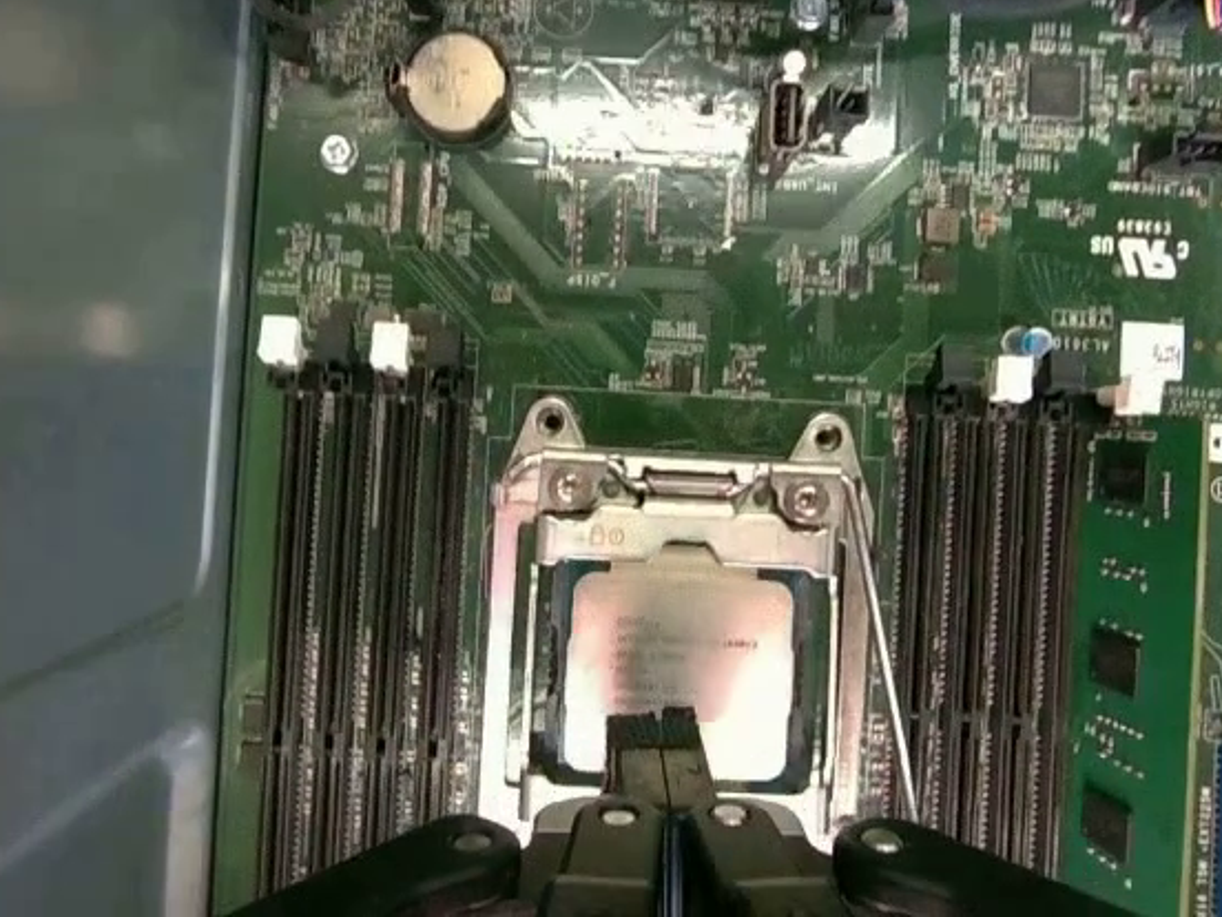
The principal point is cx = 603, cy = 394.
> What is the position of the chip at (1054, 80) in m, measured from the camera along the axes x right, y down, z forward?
(0.093, -0.065, 0.180)
